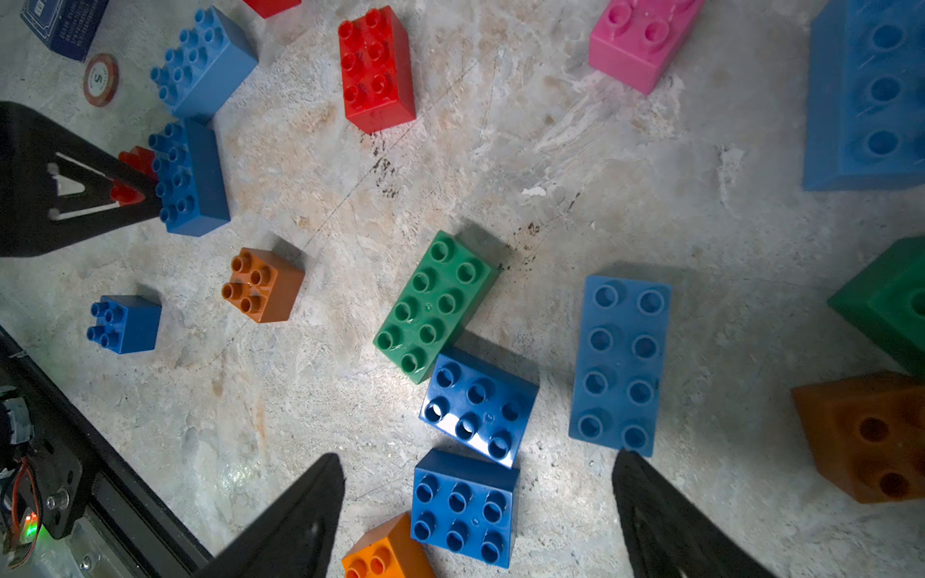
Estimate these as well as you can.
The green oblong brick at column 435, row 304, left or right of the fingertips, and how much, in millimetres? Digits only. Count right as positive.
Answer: -17
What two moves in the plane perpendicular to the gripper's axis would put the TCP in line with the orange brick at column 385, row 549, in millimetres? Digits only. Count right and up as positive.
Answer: -41, -90
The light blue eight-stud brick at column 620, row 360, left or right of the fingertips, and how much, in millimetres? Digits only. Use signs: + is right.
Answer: 60
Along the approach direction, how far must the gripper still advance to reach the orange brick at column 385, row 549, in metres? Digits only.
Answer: 0.025
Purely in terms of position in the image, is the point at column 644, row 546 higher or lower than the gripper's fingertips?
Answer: lower
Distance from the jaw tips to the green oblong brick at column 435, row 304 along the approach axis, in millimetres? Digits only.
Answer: 72
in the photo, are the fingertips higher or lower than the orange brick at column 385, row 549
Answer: higher
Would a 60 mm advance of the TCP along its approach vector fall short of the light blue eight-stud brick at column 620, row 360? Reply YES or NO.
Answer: NO
